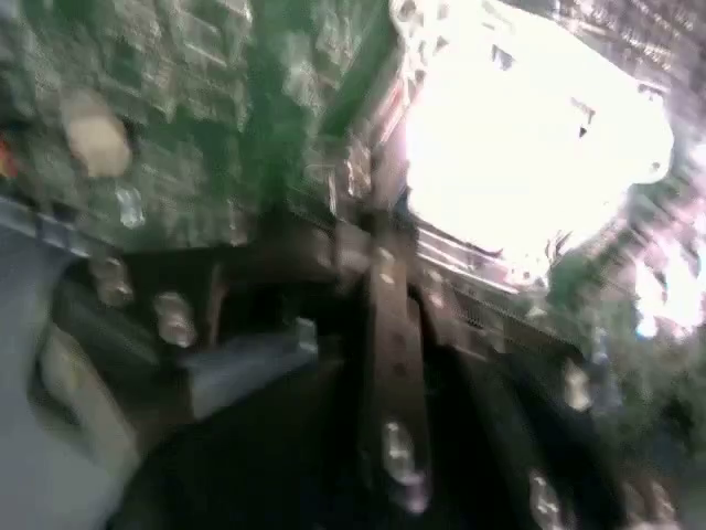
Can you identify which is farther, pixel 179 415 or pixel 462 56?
pixel 462 56

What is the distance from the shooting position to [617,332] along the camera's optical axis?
0.592ft

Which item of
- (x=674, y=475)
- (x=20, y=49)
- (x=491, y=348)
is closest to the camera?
(x=491, y=348)

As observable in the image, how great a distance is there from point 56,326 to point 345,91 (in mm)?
97

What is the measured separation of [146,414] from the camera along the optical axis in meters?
0.064

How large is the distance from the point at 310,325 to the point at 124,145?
0.085 meters

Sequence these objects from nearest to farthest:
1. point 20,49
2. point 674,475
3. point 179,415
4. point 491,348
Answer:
point 179,415 → point 491,348 → point 20,49 → point 674,475

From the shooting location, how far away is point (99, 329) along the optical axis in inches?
2.65

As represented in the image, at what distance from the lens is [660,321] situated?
17.7 centimetres

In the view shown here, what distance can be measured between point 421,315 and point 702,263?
0.116 metres

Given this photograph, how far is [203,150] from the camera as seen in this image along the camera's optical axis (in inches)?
5.60

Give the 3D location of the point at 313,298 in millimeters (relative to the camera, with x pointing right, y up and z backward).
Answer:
(-9, -9, -107)

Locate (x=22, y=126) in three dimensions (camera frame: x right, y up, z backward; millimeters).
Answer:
(-103, 43, -136)

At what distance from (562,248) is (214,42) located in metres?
0.132

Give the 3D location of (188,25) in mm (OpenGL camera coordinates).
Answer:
(-46, 66, -122)

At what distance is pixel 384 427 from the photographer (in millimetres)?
65

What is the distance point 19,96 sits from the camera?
13.4 centimetres

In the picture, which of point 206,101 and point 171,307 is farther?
point 206,101

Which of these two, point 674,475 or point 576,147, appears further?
point 674,475

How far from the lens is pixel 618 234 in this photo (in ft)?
0.498

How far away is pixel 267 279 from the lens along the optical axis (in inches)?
3.82
